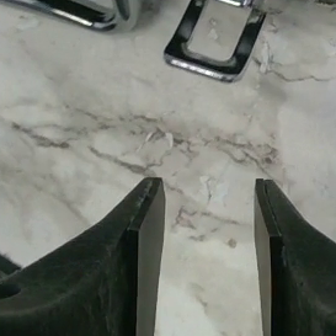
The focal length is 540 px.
Of the point at (291, 117) and the point at (18, 176), the shallower in depth is the point at (291, 117).
From the viewpoint of this photo, the silver latch near (213, 37) is 217 millimeters away.
The silver latch near (213, 37) lies at a distance from the point at (18, 176) of about 119 millimeters.
Relative to the camera, the point at (90, 265) sits at a depth of 89 millimeters.
The point at (42, 190) is at a depth of 266 millimeters.
Relative to the camera, the point at (325, 229) sits at a depth of 224 millimeters.
The z-distance from the camera to the point at (118, 28) is 221 millimeters.
